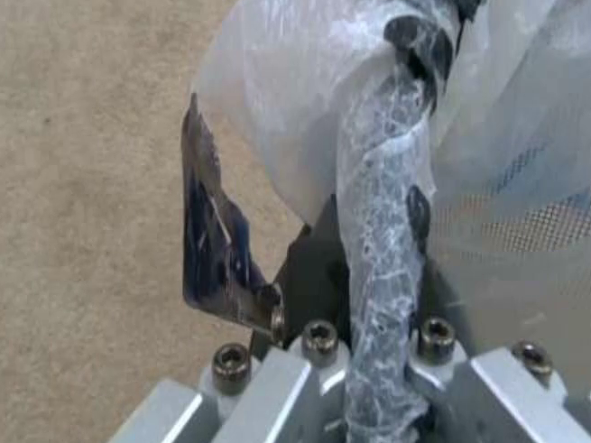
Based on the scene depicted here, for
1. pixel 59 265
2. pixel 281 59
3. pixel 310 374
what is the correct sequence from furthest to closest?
1. pixel 59 265
2. pixel 281 59
3. pixel 310 374

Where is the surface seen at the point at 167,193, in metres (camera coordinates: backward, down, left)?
(-0.466, -0.022, 0.132)

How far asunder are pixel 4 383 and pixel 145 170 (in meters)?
0.195

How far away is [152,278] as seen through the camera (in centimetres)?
43.4

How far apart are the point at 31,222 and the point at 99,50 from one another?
0.175 meters

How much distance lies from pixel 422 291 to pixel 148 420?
0.218 feet

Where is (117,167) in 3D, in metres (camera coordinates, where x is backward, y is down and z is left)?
(-0.475, -0.043, 0.187)

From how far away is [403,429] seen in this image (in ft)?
0.321

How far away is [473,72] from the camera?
0.132 m

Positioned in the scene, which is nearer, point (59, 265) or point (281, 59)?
point (281, 59)

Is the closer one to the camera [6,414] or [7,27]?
[6,414]

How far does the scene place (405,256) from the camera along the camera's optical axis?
0.107m

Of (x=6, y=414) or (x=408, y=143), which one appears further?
(x=6, y=414)

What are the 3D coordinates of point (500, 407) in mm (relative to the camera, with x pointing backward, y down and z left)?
(-80, 26, -38)

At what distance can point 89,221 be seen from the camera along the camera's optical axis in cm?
45.2

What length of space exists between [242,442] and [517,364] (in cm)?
5.5

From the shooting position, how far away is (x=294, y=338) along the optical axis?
4.26 inches

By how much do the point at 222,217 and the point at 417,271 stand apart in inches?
2.82

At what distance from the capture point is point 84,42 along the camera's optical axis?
0.530 m

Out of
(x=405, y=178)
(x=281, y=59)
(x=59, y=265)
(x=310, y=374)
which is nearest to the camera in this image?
(x=310, y=374)

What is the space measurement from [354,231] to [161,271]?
1.177 feet

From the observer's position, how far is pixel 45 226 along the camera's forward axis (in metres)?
0.447

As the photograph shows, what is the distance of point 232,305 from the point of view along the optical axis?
156 mm
